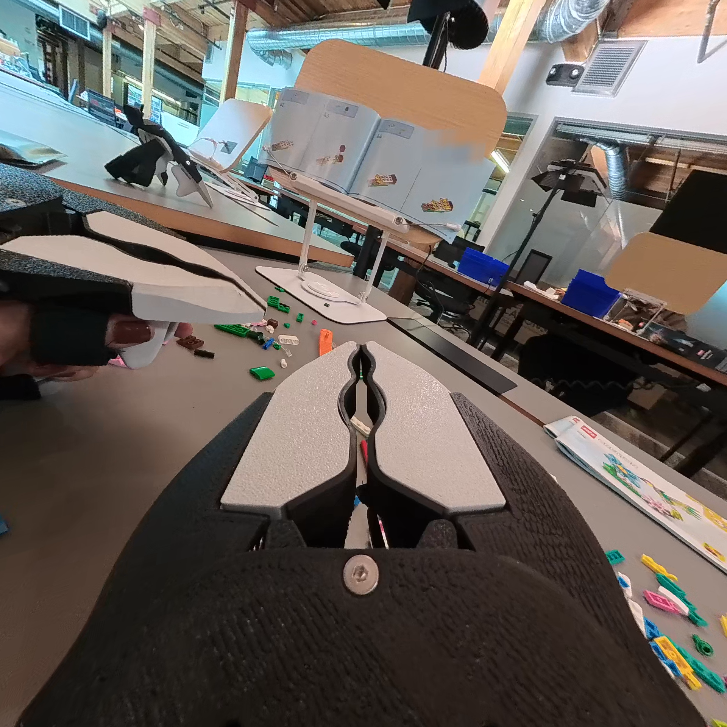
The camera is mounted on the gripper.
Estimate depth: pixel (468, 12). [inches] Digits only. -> 61
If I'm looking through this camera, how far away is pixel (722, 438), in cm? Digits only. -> 136
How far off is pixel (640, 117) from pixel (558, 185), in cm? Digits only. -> 258
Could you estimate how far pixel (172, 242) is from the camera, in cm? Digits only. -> 16
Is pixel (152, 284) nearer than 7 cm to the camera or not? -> Nope
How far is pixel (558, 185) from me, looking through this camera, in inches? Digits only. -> 55
